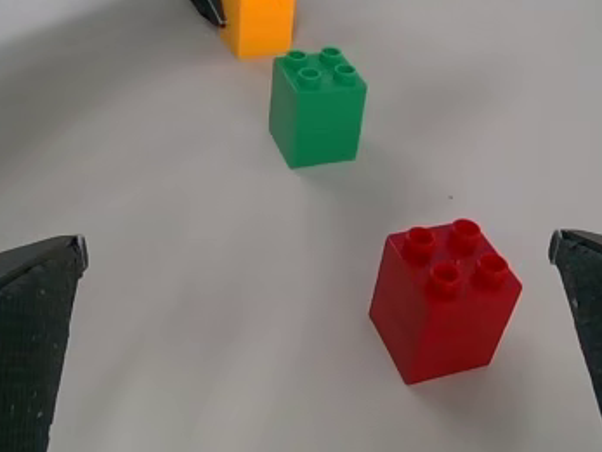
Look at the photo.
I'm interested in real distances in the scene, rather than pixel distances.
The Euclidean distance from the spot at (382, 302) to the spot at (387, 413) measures 0.04 metres.
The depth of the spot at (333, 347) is 0.23 metres.
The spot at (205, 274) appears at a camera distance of 0.25 metres.
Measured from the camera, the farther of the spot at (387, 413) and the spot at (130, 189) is the spot at (130, 189).
